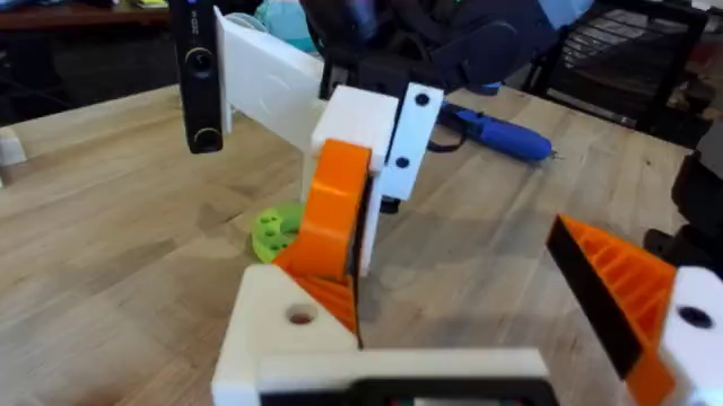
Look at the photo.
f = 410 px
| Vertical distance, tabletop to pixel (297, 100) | 17.9 cm |
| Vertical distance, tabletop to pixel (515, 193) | 0.0 cm |
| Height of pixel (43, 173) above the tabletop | 0.0 cm |
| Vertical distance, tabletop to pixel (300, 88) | 18.7 cm |
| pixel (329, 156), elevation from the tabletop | 20.4 cm |
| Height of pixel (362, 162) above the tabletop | 20.4 cm |
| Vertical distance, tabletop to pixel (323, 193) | 19.8 cm |
